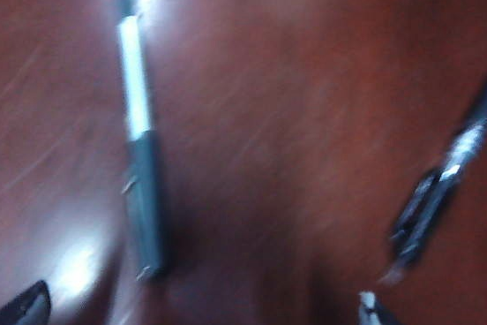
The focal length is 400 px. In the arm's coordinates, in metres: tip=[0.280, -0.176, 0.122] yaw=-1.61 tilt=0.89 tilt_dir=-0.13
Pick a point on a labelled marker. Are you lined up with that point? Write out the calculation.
Labelled marker: at (138, 140)
Spot straight below the gripper: (196, 299)
Gap right in the picture ≈ -0.029 m
Gap up in the picture ≈ 0.063 m
Picture right, in the arm's axes = (cos(yaw), sin(yaw)) = (cos(-1.61), sin(-1.61)) = (-0.039, -0.999)
Picture up, in the arm's axes = (-sin(yaw), cos(yaw)) = (0.999, -0.039)
Move = gap right × picture right + gap up × picture up = -0.029 × (-0.039, -0.999) + 0.063 × (0.999, -0.039) = (0.064, 0.027) m
Target = tip + move = (0.280, -0.176) + (0.064, 0.027) = (0.344, -0.149) m
Length of the move = √(0.064² + 0.027²) = 0.069 m
Lined up (within 0.02 m)? 0.069 ≥ 0.02, so no
